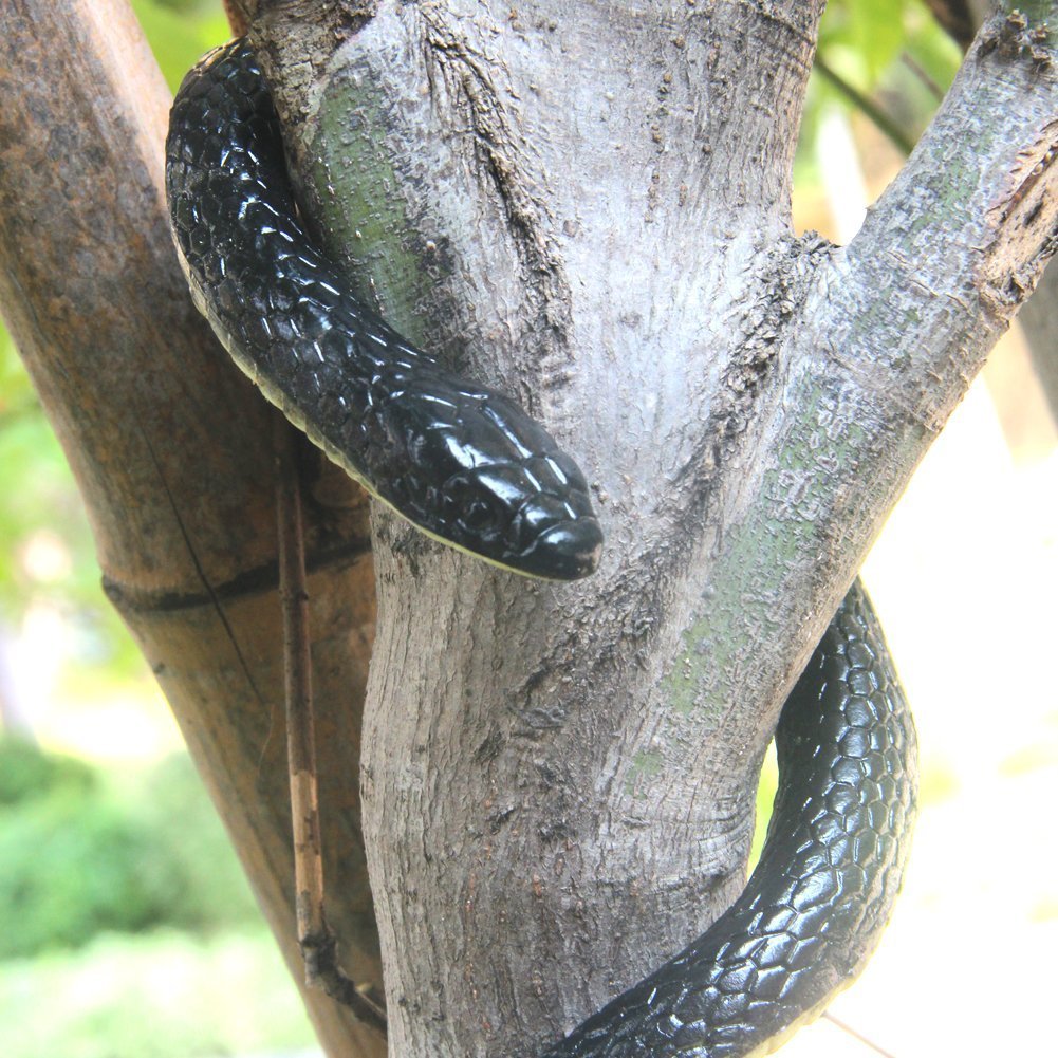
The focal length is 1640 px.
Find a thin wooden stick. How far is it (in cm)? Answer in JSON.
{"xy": [305, 746], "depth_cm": 28.8}
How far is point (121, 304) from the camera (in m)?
0.280
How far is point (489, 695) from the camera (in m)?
0.230
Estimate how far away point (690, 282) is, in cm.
23.4
